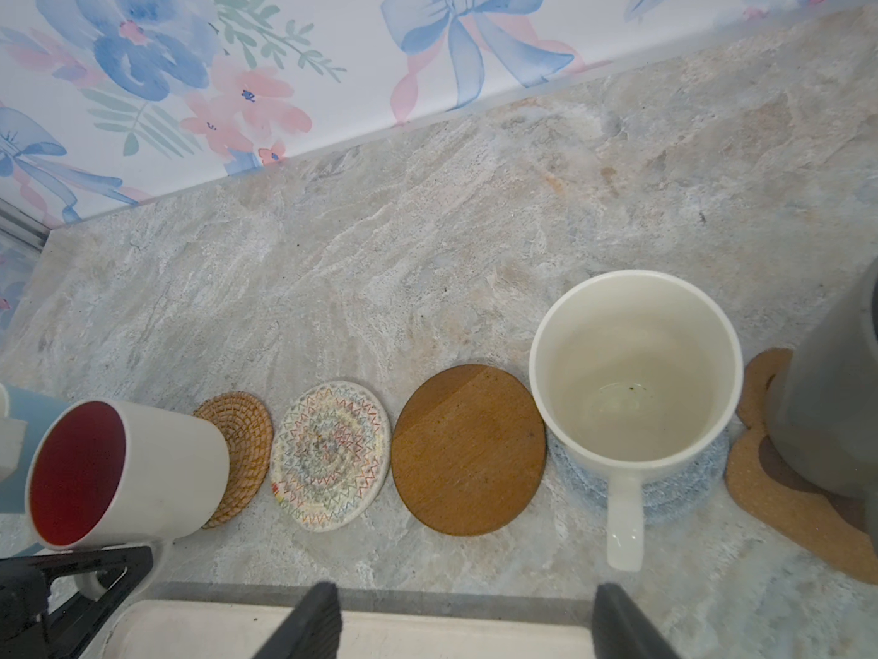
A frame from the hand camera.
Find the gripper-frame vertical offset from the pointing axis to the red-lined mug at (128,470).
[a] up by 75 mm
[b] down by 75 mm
[b]
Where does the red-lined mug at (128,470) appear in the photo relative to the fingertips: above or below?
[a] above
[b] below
[a]
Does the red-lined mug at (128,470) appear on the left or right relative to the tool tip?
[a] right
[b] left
[b]
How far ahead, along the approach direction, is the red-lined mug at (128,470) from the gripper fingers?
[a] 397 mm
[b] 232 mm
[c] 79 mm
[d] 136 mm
[d]
